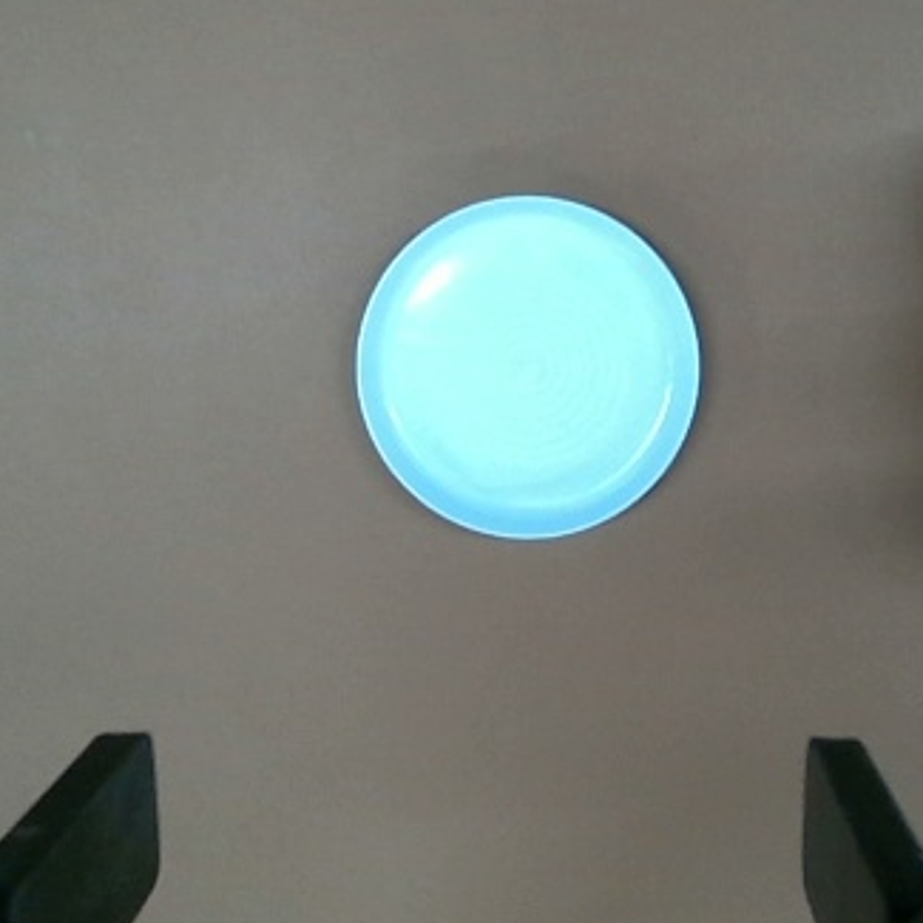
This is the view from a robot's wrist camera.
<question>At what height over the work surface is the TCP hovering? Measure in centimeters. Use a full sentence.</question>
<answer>To bring its tips level with the work surface, the hand must descend 45.2 cm.</answer>
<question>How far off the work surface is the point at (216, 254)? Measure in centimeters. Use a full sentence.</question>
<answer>Relative to the work surface, the height of the point at (216, 254) is 0.0 cm.</answer>
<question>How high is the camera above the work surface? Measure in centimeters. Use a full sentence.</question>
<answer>The lens's height over the work surface is 61.0 cm.</answer>
